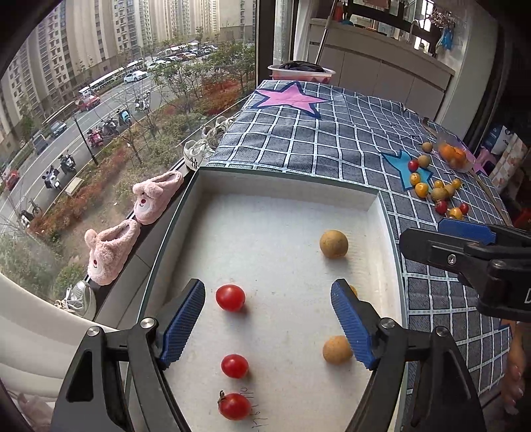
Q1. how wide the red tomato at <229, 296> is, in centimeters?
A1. 2.3 cm

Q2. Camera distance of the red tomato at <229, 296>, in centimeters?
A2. 14.8 cm

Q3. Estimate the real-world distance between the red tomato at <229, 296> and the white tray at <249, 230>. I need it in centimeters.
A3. 7.7 cm

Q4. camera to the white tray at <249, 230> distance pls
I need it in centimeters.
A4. 20.6 cm

